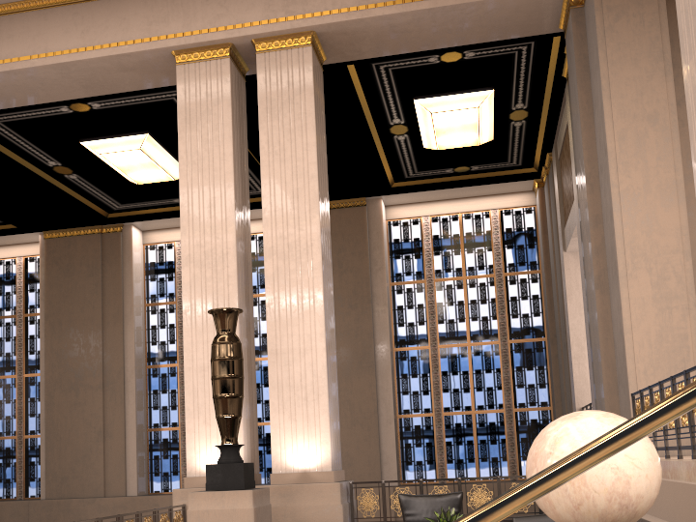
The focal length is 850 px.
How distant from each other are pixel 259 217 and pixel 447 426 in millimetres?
5810

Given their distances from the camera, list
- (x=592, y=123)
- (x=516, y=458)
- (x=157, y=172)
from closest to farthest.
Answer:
(x=592, y=123) < (x=157, y=172) < (x=516, y=458)

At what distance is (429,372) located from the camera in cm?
1684

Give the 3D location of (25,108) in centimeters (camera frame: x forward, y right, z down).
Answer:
(1221, -458, -215)

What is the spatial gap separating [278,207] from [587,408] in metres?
6.08

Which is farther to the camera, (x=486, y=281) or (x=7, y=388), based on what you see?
(x=7, y=388)

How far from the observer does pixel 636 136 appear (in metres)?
9.02

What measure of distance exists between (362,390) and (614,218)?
8.34 metres

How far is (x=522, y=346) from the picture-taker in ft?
54.6

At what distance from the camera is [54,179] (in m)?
15.5

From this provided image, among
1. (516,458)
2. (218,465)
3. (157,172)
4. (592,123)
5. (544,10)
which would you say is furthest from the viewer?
(516,458)

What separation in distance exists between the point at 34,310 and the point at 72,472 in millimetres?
3835

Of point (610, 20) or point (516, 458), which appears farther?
point (516, 458)

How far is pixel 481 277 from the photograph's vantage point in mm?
17074

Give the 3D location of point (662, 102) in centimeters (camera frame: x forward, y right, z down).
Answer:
(905, 319, -158)

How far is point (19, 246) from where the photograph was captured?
18875 millimetres

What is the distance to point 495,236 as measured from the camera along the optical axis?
17217 millimetres

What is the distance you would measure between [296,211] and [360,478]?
24.6ft

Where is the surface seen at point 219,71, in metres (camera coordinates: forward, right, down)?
(10.76, -1.58, -2.32)

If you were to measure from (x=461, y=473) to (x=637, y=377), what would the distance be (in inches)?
330

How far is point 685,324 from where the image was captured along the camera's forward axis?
852 cm

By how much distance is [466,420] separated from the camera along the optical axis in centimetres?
1651

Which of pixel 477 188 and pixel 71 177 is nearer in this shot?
pixel 71 177
